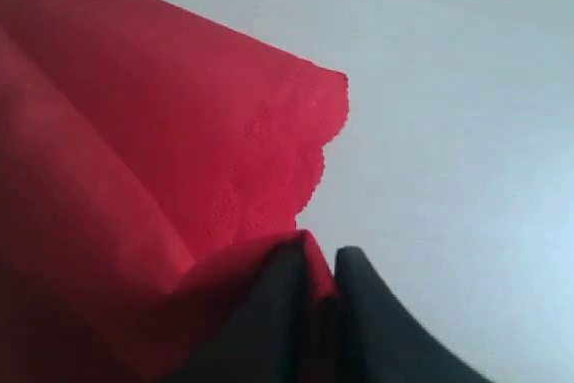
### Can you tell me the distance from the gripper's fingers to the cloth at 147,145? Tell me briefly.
The cloth at 147,145 is located 0.101 meters from the end effector's fingertips.

